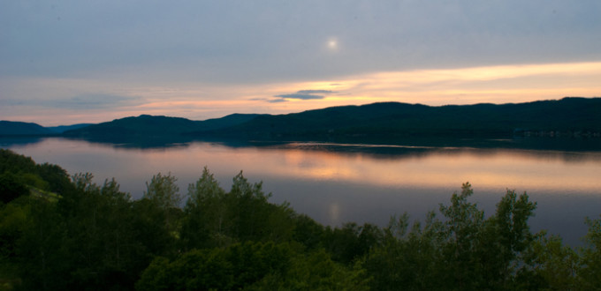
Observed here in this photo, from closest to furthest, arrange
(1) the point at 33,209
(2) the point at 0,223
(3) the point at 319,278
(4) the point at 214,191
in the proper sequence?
(3) the point at 319,278 → (1) the point at 33,209 → (2) the point at 0,223 → (4) the point at 214,191

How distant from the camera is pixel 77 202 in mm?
30297

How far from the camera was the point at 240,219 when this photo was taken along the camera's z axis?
3725 centimetres

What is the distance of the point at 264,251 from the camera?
2206 cm

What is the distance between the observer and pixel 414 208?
63719mm

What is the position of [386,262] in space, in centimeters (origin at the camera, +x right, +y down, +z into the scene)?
(589, 800, 2489)

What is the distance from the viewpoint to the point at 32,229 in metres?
23.2

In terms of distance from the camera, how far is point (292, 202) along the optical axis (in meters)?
70.7

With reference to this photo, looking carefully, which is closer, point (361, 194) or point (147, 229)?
point (147, 229)

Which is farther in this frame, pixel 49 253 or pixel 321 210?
pixel 321 210

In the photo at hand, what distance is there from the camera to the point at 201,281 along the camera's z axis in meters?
18.9

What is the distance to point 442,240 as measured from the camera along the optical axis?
1172 inches

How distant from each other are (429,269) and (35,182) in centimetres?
5968

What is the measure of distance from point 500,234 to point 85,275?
93.5 ft

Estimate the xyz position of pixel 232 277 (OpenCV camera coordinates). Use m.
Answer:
(-3.64, 7.02, 19.36)

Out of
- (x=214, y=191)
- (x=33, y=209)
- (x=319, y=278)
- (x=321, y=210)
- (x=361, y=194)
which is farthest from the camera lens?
(x=361, y=194)

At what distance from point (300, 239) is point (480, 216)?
2007 centimetres

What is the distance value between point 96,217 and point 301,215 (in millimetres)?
29441

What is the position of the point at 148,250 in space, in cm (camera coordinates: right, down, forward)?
(-1064, 737, 2542)

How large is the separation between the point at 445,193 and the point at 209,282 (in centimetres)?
6648

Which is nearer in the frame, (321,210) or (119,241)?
(119,241)

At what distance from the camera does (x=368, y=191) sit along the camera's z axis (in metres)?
79.5

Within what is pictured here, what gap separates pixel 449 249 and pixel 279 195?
172ft
